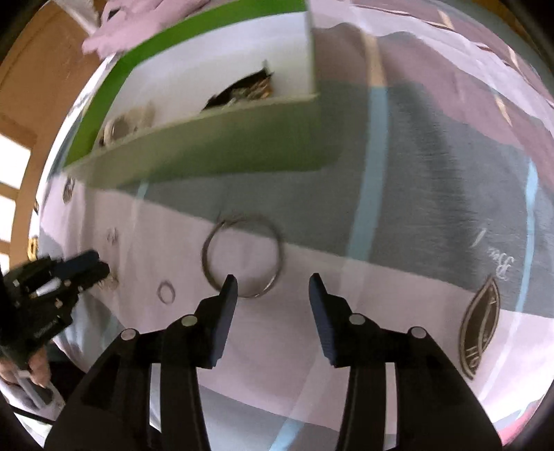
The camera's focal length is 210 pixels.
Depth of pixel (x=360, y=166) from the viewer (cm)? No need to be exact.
14 cm
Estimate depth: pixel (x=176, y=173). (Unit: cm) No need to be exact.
16 cm
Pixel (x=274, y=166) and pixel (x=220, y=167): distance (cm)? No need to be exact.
4 cm
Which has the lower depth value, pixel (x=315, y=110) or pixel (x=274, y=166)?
pixel (x=315, y=110)
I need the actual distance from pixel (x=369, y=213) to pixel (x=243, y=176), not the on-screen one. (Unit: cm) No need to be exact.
9 cm
